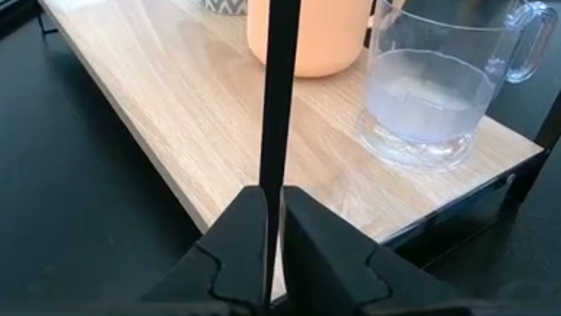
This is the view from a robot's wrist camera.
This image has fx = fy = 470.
Prompt: Which is the more distant of pixel (44, 74) and pixel (193, 136)?
Response: pixel (44, 74)

Prompt: Estimate how far from the lens pixel (481, 89) is. Use inches.
Response: 9.8

Prompt: How far apart are pixel (193, 136) and pixel (445, 45) in real space, point to point, in inches?
Response: 5.8

Prompt: Pixel (526, 35) is how far from the camera, in inches?
Response: 9.8

Prompt: Okay, pixel (445, 45) versus pixel (357, 280): which one's closer to the camera?
Response: pixel (357, 280)

Prompt: From the camera, how far is pixel (385, 69), in inches?
Response: 10.0

